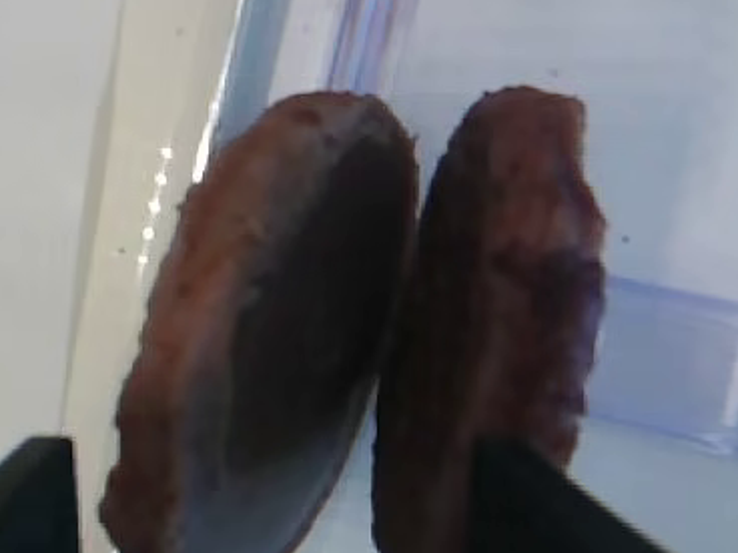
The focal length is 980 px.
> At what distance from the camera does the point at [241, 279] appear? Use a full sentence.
In camera coordinates, the point at [241, 279] has a depth of 136 mm.
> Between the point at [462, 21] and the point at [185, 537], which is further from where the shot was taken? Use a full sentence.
Of the point at [185, 537] and the point at [462, 21], the one sitting further away is the point at [462, 21].
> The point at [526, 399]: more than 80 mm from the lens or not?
yes
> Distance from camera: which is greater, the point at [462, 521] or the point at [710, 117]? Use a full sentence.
Given the point at [462, 521] and the point at [710, 117], the farther one from the lens is the point at [710, 117].
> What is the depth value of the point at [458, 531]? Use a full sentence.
The distance between the camera and the point at [458, 531] comes out to 135 mm.
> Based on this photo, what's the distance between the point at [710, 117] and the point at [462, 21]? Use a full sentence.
The 3D distance between the point at [710, 117] and the point at [462, 21] comes to 58 mm.
